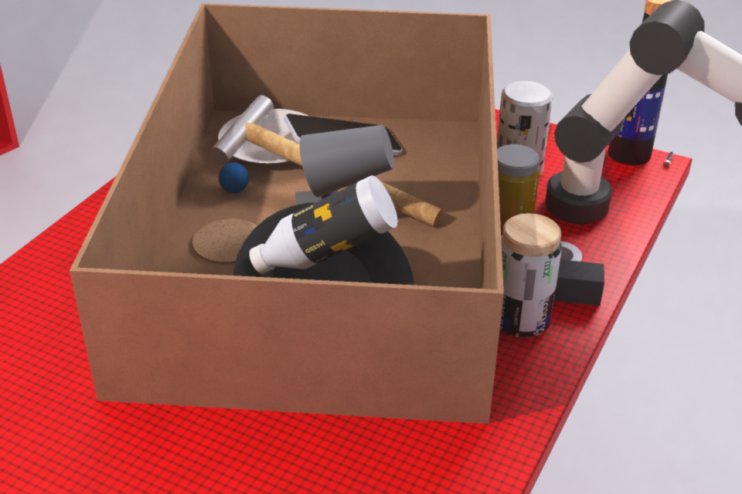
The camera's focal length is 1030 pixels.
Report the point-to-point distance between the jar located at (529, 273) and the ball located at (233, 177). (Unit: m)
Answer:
About 0.44 m.
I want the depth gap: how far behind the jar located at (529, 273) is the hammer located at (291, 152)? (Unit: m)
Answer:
About 0.26 m.
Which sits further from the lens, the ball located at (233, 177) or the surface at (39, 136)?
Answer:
The surface at (39, 136).
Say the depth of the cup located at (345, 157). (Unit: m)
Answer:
About 1.20 m.
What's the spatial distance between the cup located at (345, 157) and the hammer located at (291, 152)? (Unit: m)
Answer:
About 0.15 m.
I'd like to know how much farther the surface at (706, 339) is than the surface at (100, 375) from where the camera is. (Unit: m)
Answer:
About 1.19 m.
